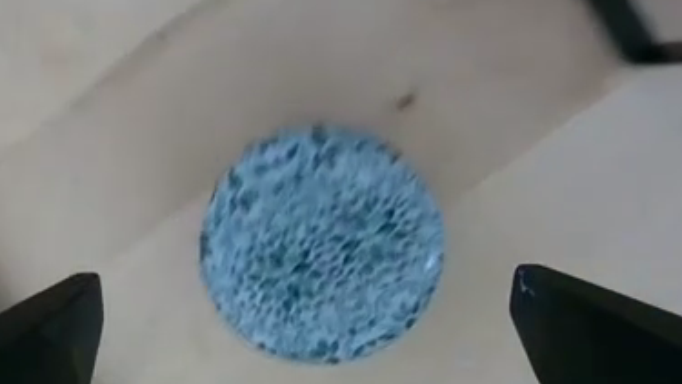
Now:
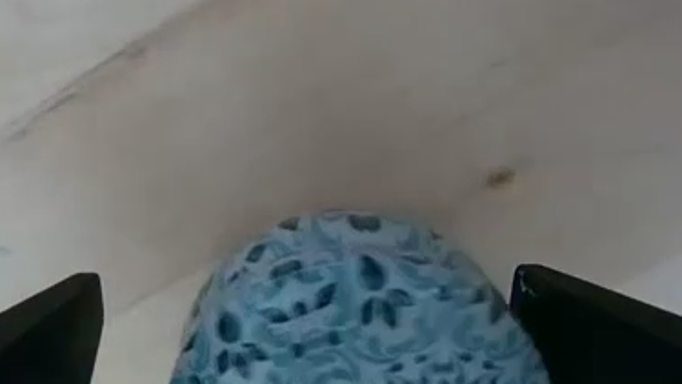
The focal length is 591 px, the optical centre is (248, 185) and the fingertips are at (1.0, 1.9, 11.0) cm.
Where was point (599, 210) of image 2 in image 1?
[474, 117]
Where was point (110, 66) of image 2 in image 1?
[143, 48]
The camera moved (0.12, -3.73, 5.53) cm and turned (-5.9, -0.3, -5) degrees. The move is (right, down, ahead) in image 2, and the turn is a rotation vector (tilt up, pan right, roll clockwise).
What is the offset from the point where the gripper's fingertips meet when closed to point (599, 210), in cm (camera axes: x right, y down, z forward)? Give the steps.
Same point in image 1: (474, 117)
Lens distortion: small
With the camera's turn undone = (474, 117) rotated by (5.9, 0.3, 5) degrees = (489, 75)
Parallax in y = 75 - 210 = -135 px
Pixels from centre = 75 - 185 = -110 px
Depth = (focal length · move down - pixels from centre · move ahead) / parallax = (591 · (-3.73) - (-110) · 5.53) / (-135) = (-2204.43 - (-608.3)) / (-135) = -1596.13 / (-135) = 11.8 cm
Right of the camera = (x - centre x) · depth / focal length = (599 - 248) · 11.8 / 591 = 7.0 cm
Down from the camera = (y - centre y) · depth / focal length = (210 - 185) · 11.8 / 591 = 0.5 cm
From the fingertips = (right, down, depth) - fingertips = (7.0, 0.5, 11.8) - (1.0, 1.9, 11.0) = (6.0, -1.4, 0.8) cm
Would the fingertips close on that exact spot? no
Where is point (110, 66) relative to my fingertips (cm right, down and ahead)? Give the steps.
Same point in image 1: (143, 48)
Lens distortion: small
With the camera's turn undone = (143, 48) rotated by (5.9, 0.3, 5) degrees = (158, -27)
Parallax in y = -27 - 66 = -93 px
Pixels from centre = -27 - 185 = -212 px
Depth = (focal length · move down - pixels from centre · move ahead) / parallax = (591 · (-3.73) - (-212) · 5.53) / (-93) = (-2204.43 - (-1172.36)) / (-93) = -1032.07 / (-93) = 11.1 cm
Right of the camera = (x - centre x) · depth / focal length = (110 - 248) · 11.1 / 591 = -2.6 cm
Down from the camera = (y - centre y) · depth / focal length = (66 - 185) · 11.1 / 591 = -2.2 cm
From the fingertips = (right, down, depth) - fingertips = (-2.6, -2.2, 11.1) - (1.0, 1.9, 11.0) = (-3.6, -4.1, 0.1) cm
Would the fingertips close on that exact spot? no
